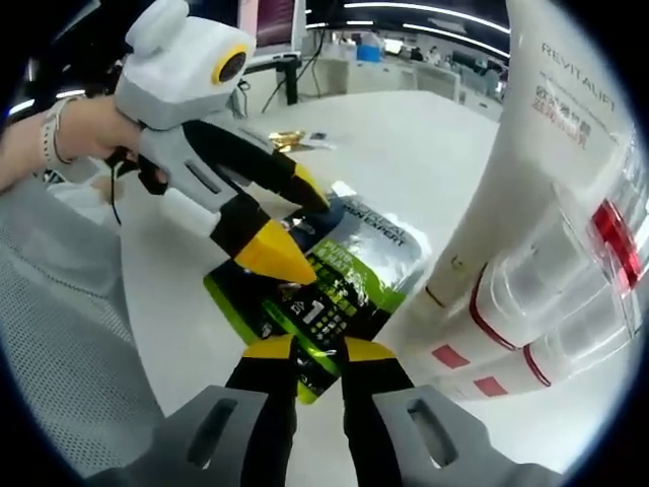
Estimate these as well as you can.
Identify whichever of the point at 422,200 and the point at 328,234 lies farther from the camera. Reply in plain English.
Answer: The point at 422,200, I'd say.
Depth reading at the point at 369,149 in cm? A rough figure will do. Reply in plain English.
Answer: The depth is 27 cm.
What's the distance from my viewpoint to the point at 389,330 in cm? A rough figure will do. Reply in plain English.
Answer: I'd say 12 cm.
How far back from the point at 209,220 is the point at 277,263 along the optical axis in cm? A rough figure will do. Reply in plain English.
Answer: by 2 cm
Need depth of the point at 171,191 from the camera. [cm] A rough figure will do. Reply in plain English.
Answer: The camera is 8 cm from the point at 171,191.
